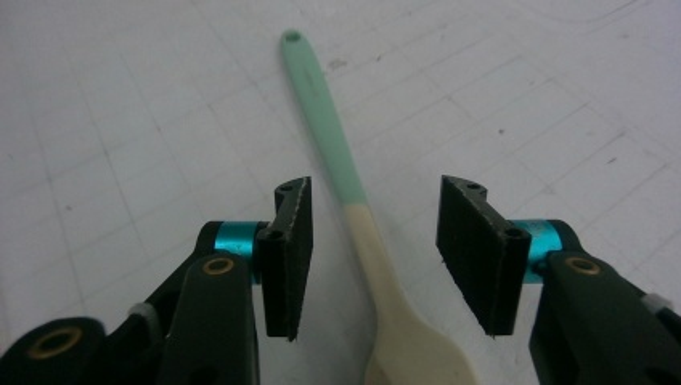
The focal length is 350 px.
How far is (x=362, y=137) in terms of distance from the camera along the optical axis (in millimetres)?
151

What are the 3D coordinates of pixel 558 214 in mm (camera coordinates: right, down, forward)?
(82, 8, 131)

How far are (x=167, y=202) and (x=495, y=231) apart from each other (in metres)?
0.119

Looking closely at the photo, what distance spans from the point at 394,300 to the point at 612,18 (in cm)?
19.6

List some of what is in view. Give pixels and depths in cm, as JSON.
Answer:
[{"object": "wooden spoon", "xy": [354, 199], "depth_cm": 13.6}]

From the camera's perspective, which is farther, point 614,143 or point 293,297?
point 614,143

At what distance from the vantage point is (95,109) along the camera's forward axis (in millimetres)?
161

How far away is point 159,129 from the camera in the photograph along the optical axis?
6.10 inches

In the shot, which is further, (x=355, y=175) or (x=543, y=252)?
(x=355, y=175)

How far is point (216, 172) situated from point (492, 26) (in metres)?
0.161

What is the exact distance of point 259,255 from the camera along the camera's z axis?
0.248 ft

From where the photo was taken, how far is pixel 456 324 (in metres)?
0.113

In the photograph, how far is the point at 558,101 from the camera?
15.9cm

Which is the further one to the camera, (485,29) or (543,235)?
(485,29)

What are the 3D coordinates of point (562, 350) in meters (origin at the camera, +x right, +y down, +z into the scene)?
(0.039, 0.028, 0.061)

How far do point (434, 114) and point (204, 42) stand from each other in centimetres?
12.5

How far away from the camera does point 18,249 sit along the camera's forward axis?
5.06 inches

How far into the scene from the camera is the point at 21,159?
148mm
